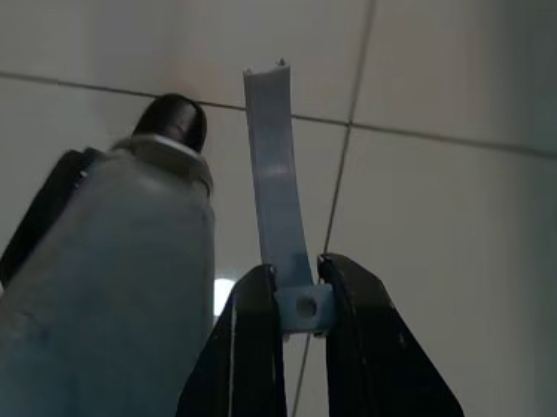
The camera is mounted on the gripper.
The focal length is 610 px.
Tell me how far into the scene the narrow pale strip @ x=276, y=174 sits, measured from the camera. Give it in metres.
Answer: 0.114
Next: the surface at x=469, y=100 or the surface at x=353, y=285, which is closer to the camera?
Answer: surface at x=353, y=285
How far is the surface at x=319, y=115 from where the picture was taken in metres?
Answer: 0.632
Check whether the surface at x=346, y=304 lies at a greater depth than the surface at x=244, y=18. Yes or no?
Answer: no
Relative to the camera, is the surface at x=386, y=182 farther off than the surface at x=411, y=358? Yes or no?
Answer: yes
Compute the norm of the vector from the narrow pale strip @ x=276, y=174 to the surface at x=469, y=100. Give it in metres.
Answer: 0.587
